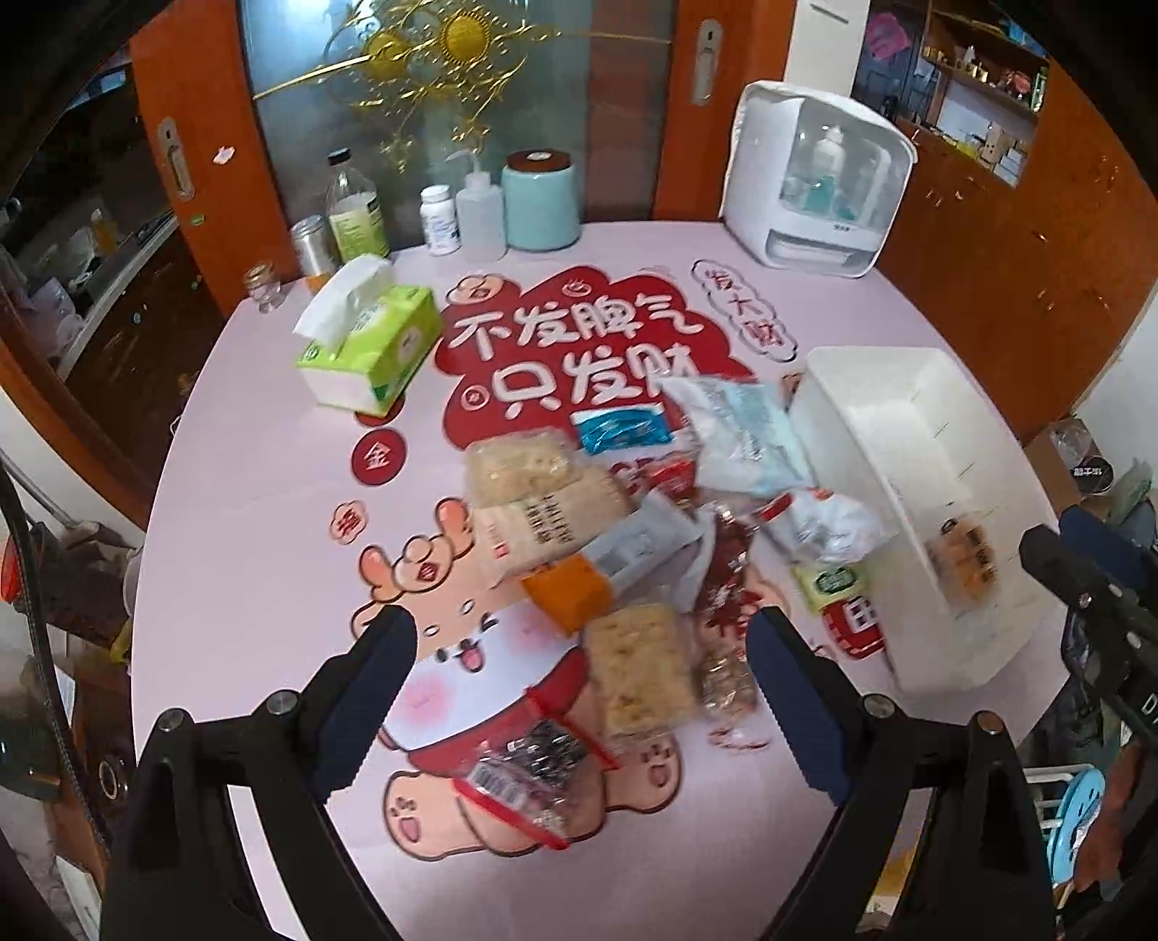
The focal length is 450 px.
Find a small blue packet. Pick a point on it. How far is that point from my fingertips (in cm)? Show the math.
Where the fingertips would meet: pixel (575, 607), depth: about 13.1 cm
Small blue packet: pixel (629, 426), depth: about 37.5 cm
Ahead = object depth - fingertip depth = 37.5 - 13.1 = 24.4 cm
Right of the fingertips: about 4.6 cm
Down from the fingertips: about -8.9 cm
Total distance = sqrt(ahead^2 + right^2 + down^2) = sqrt(24.4^2 + 4.6^2 + (-8.9)^2) = 26.4 cm
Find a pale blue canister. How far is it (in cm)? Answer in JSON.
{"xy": [541, 200], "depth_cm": 49.2}
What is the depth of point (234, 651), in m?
0.271
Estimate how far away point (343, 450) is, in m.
0.376
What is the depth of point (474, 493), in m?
0.327
